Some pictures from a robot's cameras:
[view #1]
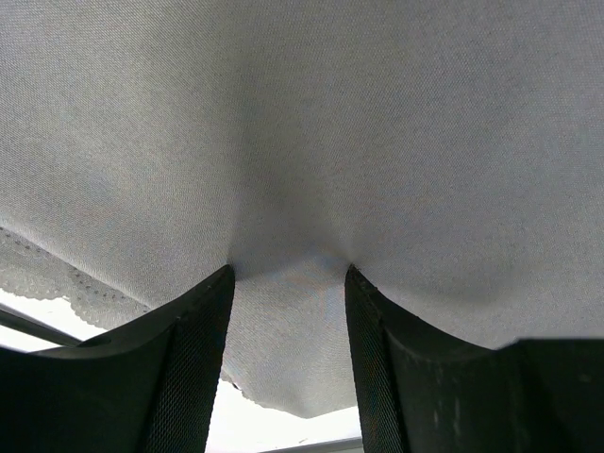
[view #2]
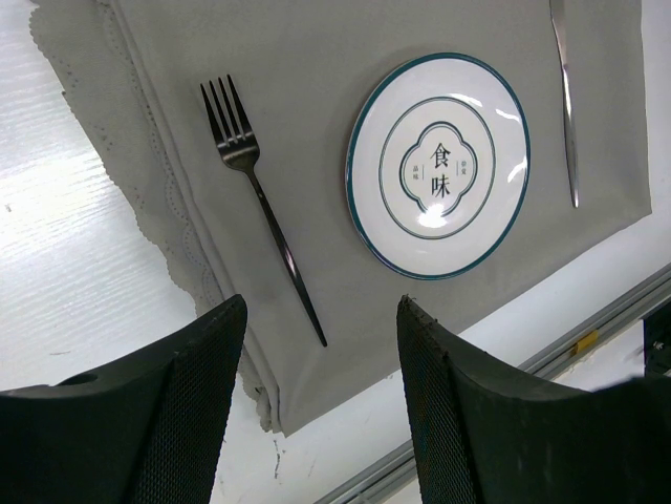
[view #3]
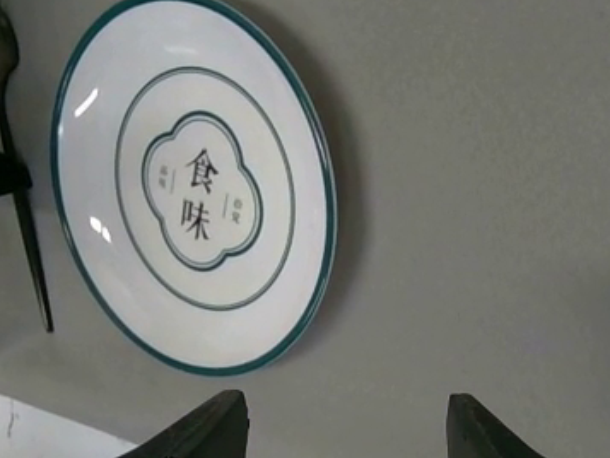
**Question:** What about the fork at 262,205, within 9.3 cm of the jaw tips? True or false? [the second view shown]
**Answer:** False.

